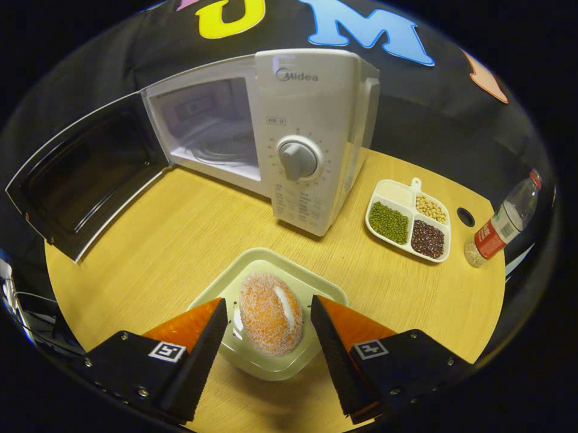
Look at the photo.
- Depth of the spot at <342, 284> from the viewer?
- approximately 0.209 m
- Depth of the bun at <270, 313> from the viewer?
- approximately 0.151 m
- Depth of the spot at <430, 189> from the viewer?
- approximately 0.327 m
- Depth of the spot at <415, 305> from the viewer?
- approximately 0.182 m
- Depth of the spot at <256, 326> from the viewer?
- approximately 0.144 m
